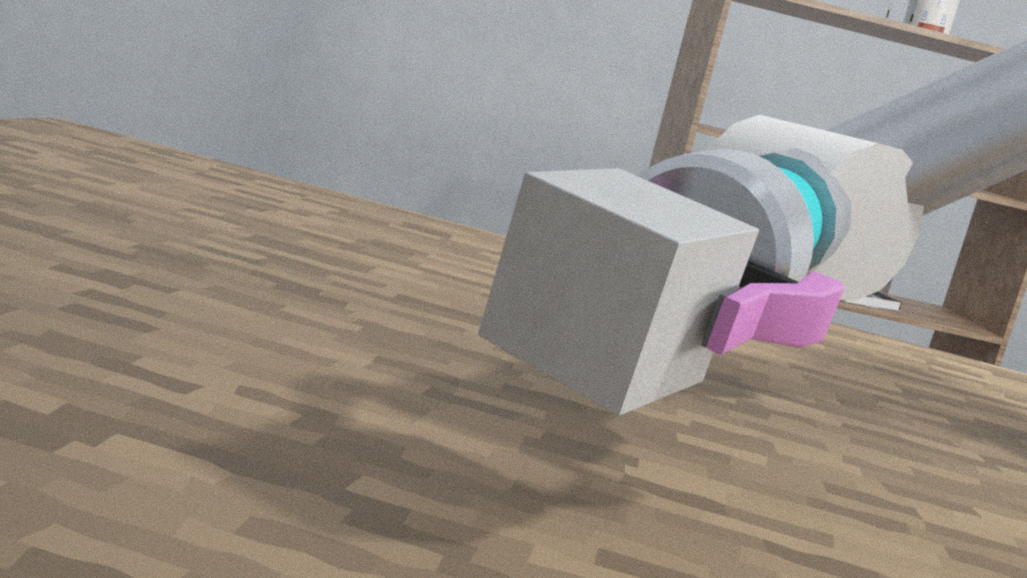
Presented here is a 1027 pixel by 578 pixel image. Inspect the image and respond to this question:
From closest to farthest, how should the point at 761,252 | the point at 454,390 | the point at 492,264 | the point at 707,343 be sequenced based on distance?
the point at 707,343 → the point at 761,252 → the point at 454,390 → the point at 492,264

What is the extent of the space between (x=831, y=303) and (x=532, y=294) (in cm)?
11.6

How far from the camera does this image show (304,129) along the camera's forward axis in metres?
3.848

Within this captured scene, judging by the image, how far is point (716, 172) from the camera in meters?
0.412

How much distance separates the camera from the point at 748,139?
1.903 feet

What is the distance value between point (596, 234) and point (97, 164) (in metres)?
0.578

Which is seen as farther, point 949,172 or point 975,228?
point 975,228

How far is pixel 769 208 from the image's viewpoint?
40.6 centimetres

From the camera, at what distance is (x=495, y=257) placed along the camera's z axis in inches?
31.55

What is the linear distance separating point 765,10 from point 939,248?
113.9 centimetres

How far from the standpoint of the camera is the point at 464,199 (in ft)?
12.939

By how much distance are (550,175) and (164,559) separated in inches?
6.35

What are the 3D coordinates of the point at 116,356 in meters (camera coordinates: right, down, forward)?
(-0.154, 0.026, 0.418)

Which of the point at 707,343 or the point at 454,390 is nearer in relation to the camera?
the point at 707,343

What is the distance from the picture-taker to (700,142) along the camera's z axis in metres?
3.955

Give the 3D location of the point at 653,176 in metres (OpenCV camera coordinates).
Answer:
(0.055, -0.044, 0.424)

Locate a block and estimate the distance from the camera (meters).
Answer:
[612,283], 0.325 meters

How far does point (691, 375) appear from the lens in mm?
363
